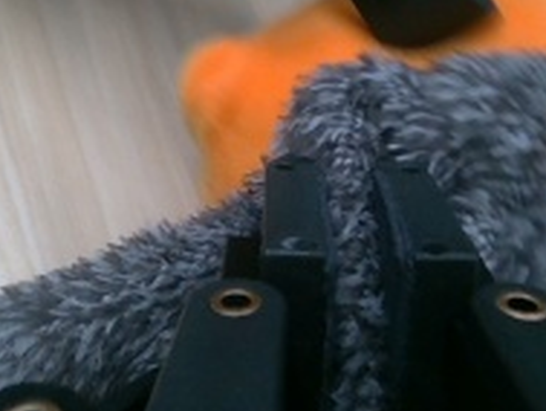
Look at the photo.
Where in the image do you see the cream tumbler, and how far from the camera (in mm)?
no cream tumbler in this image
